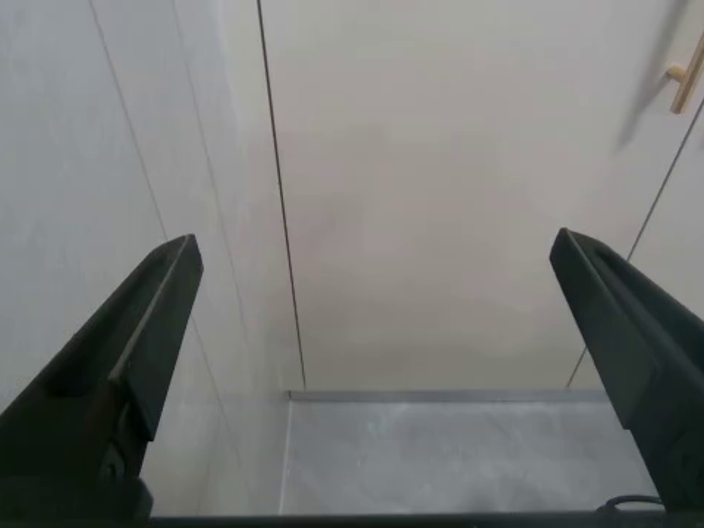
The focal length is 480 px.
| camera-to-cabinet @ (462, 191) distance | 49.8cm. |
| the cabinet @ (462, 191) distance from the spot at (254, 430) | 36.0cm. |
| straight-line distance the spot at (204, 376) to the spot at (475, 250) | 33.0cm. |
